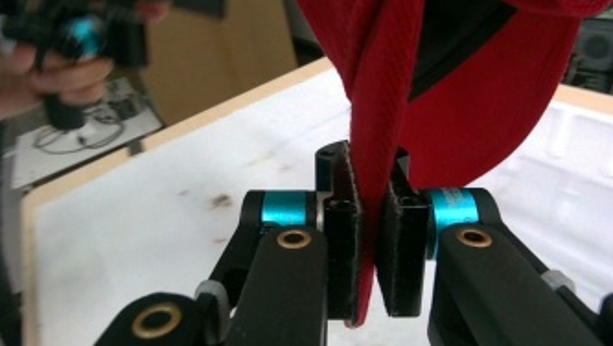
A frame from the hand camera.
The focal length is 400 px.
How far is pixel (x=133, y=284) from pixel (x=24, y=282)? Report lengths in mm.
117

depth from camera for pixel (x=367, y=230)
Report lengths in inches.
3.6

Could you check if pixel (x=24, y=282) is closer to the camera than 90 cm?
yes

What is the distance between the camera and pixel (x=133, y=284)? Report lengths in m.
0.331

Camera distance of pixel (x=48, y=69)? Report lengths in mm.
248

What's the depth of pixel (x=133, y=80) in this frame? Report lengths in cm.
206.5

